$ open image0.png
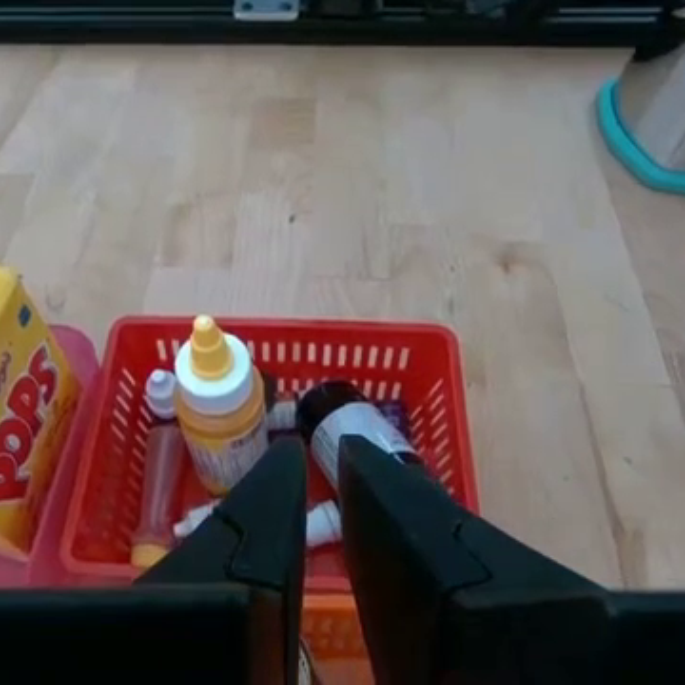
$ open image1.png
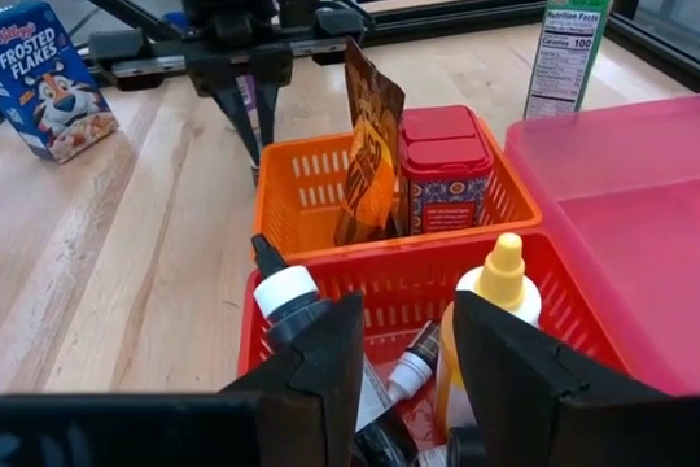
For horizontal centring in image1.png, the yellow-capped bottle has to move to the left.
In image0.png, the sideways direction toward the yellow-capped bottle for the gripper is left.
